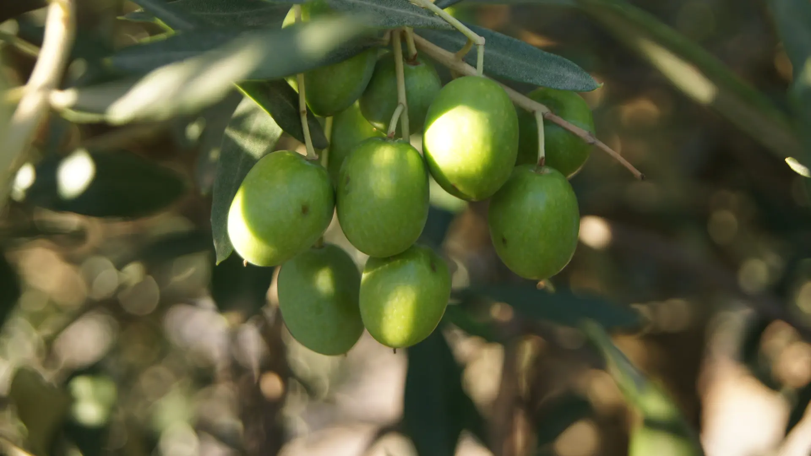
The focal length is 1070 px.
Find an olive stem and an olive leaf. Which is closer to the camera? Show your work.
Olive stem: at (522, 101), depth: about 22.3 cm
Olive leaf: at (213, 73), depth: about 16.9 cm
Depths: 16.9 < 22.3
Closer: olive leaf
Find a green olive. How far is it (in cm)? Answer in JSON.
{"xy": [383, 196], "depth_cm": 19.9}
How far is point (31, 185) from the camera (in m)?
0.289
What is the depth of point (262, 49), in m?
0.171
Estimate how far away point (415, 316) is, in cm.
21.0
